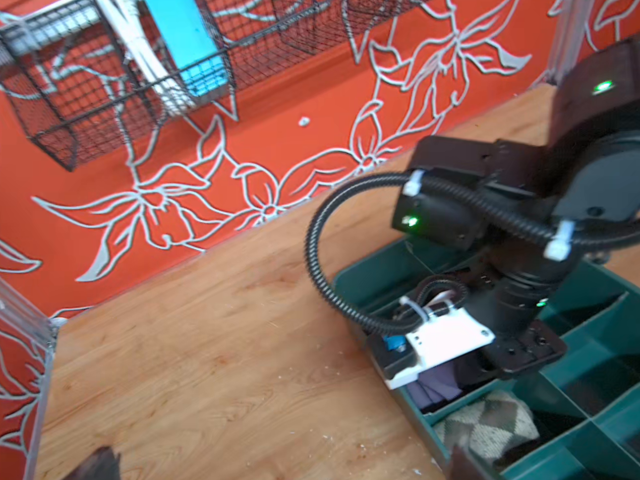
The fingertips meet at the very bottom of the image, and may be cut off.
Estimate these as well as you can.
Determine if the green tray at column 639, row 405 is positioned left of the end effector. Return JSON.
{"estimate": false}
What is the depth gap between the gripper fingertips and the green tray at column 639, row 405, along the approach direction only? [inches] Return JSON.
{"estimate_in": 6.5}
